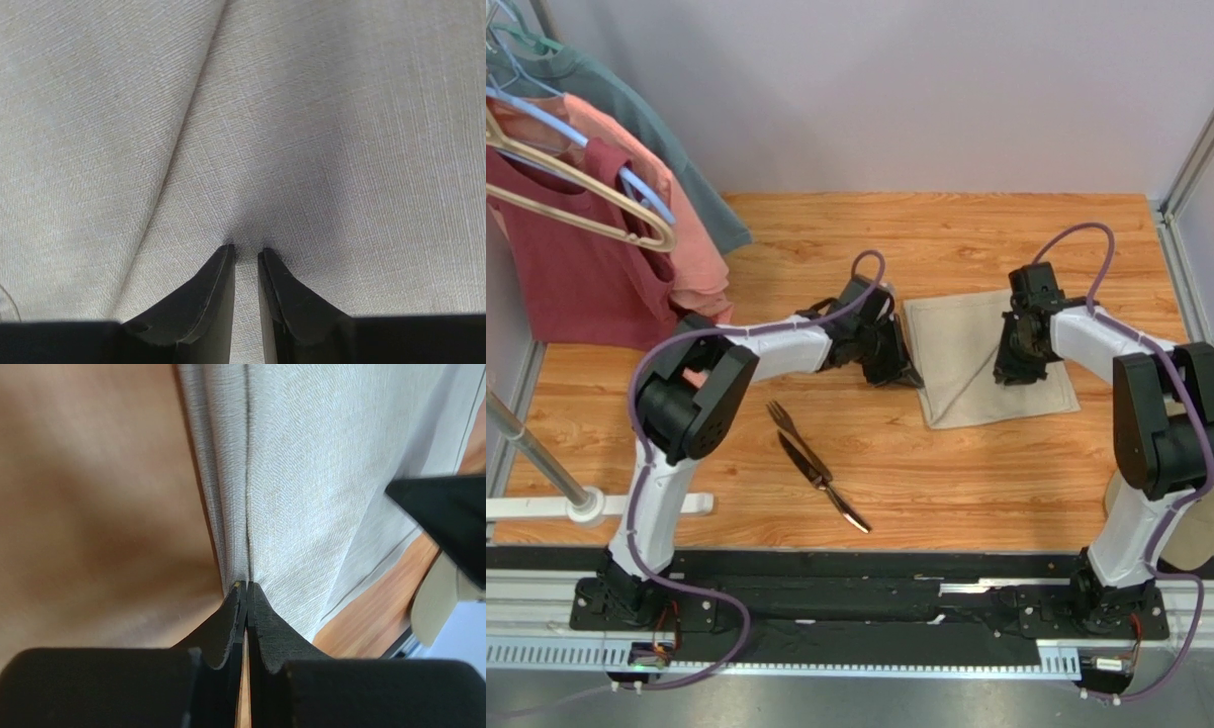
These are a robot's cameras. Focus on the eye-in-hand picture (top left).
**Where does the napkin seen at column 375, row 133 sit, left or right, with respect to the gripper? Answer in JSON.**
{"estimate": "right"}

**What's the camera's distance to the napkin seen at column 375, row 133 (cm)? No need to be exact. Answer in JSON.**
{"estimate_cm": 12}

